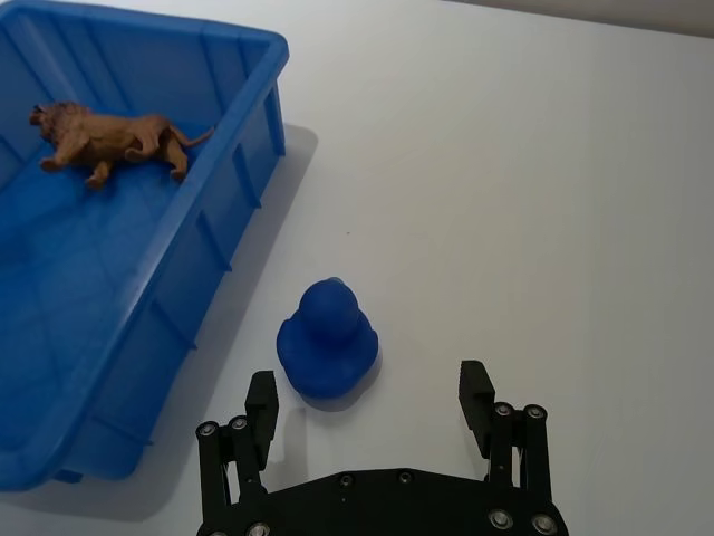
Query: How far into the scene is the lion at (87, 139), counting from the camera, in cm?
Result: 26.1
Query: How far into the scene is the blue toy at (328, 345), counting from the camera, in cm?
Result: 19.0
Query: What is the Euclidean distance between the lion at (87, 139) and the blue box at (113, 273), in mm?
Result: 85
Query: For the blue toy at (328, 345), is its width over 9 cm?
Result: no
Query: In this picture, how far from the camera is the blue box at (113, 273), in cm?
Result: 24.4
